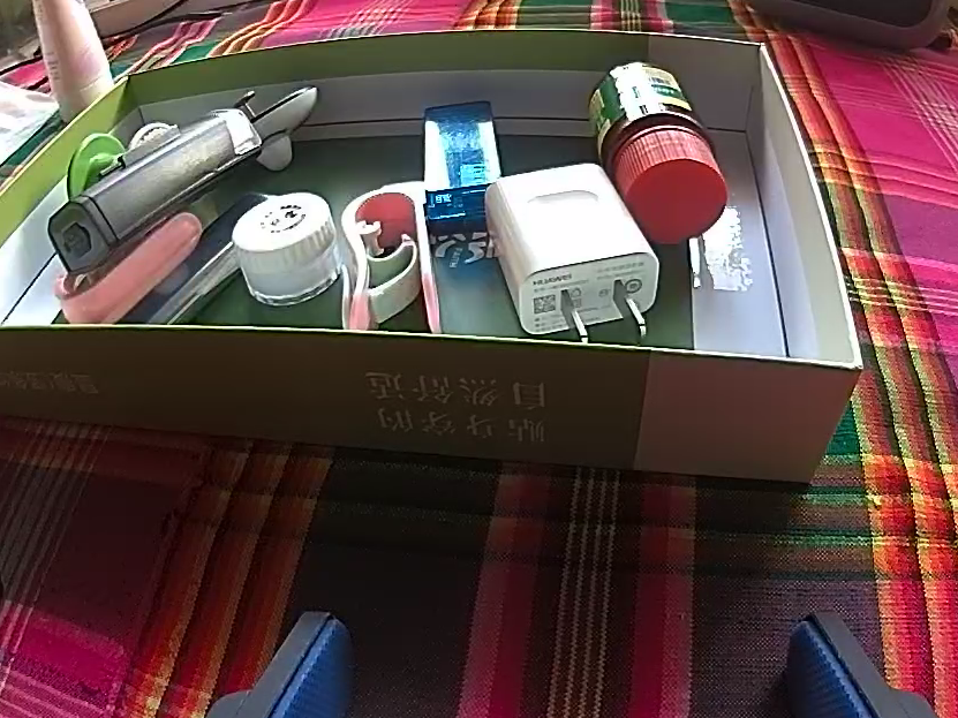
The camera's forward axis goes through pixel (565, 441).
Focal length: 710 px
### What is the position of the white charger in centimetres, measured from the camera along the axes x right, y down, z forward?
0.3, -4.4, 15.4

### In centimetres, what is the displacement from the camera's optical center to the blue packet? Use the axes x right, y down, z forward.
-2.9, -8.2, 18.8

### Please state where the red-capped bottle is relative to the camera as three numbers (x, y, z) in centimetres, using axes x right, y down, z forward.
2.4, -6.9, 16.3

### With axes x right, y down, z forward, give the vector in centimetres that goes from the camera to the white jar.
-6.8, -4.8, 16.0

